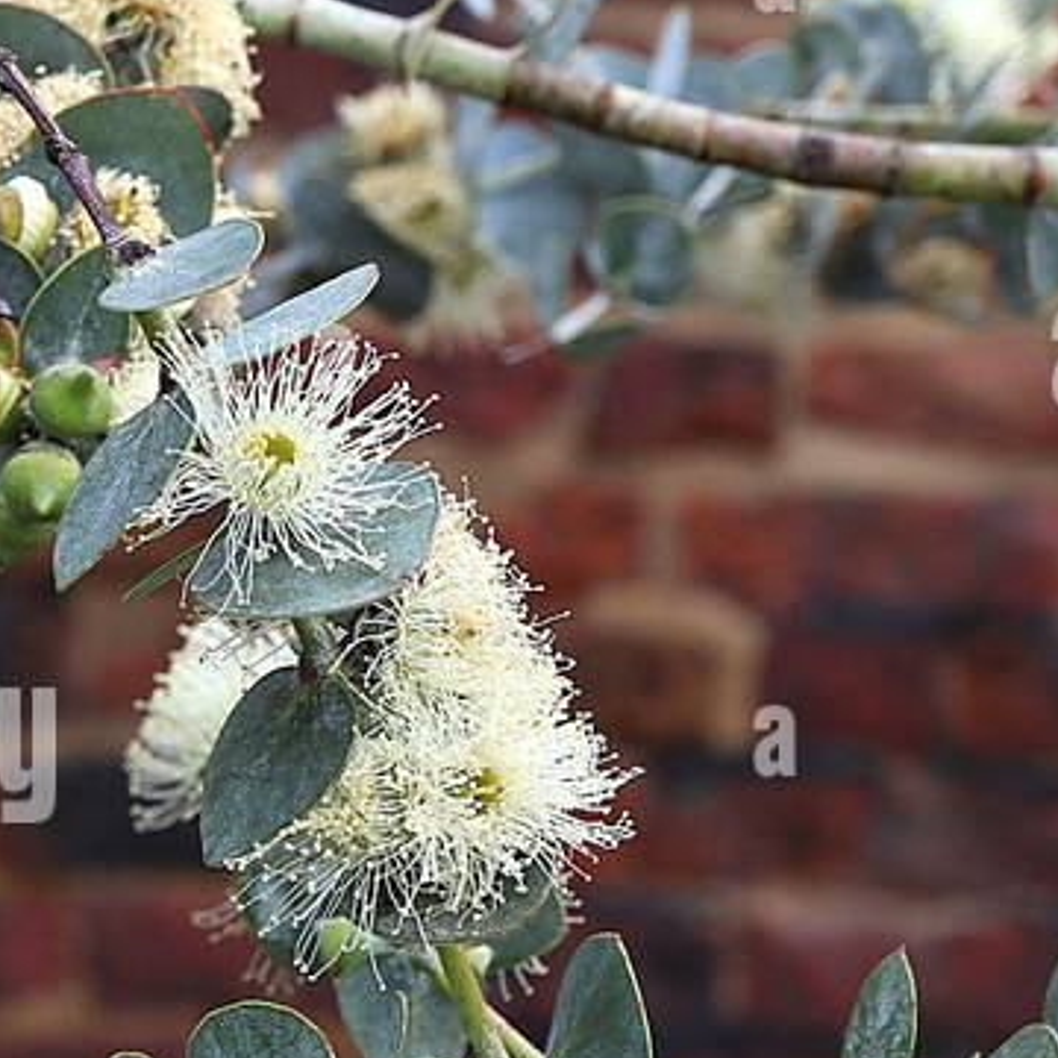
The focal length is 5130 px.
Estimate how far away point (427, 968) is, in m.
0.848
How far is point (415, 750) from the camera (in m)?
0.827
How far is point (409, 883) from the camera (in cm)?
83.6
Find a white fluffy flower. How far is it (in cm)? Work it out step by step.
Pixel: (445, 765)
Endpoints: (310, 962), (521, 577)
Size in pixels = √((521 - 310)² + (962 - 577)²) = 439 px
Actual size ≈ 7.1 cm
Distance from the camera = focal length × actual size / size in pixels = 5130 × 7.1 / 439 = 83.0 cm
